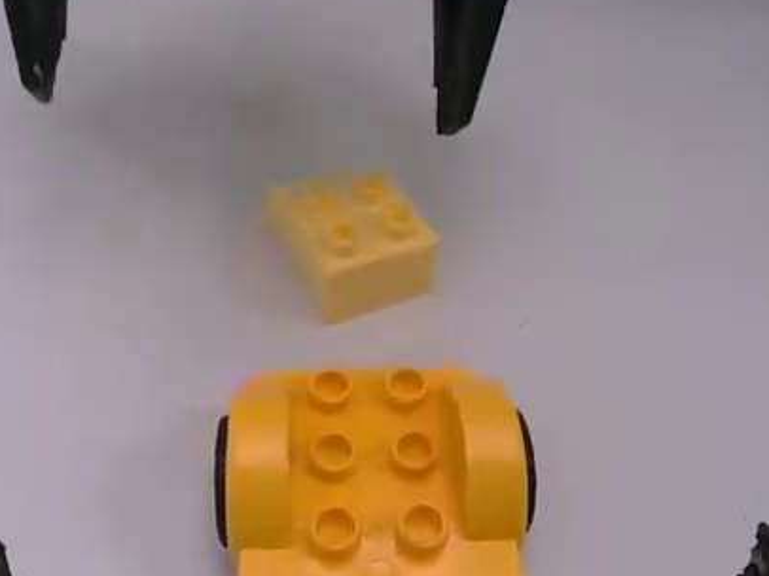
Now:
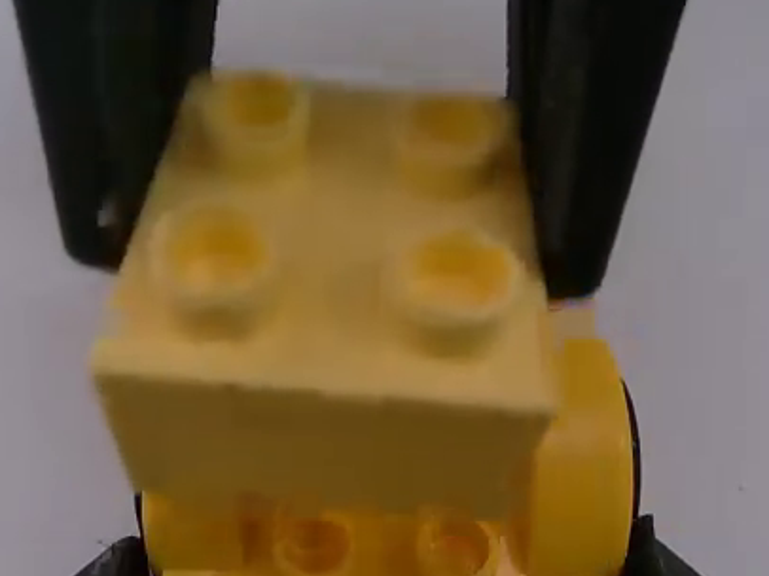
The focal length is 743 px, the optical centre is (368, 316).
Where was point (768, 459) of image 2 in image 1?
[672, 486]
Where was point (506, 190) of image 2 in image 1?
moved
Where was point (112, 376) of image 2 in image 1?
moved
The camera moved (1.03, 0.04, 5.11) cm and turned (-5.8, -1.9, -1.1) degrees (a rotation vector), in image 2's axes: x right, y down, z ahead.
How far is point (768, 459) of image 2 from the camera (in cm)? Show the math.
Same point in image 1: (672, 486)
Lens distortion: small
Without the rotation = (672, 486) rotated by (5.8, 1.9, 1.1) degrees = (693, 416)
Parallax in x = 693 - 768 = -75 px
Pixels from centre = 693 - 368 = 325 px
Depth = (focal length · move right - pixels from centre · move ahead) / parallax = (743 · 1.03 - 325 · 5.11) / (-75) = (765.29 - 1660.75) / (-75) = -895.46 / (-75) = 11.9 cm
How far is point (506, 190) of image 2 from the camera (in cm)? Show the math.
Same point in image 1: it moved, so can't triangulate
Depth by eye ≈ 6.5 cm
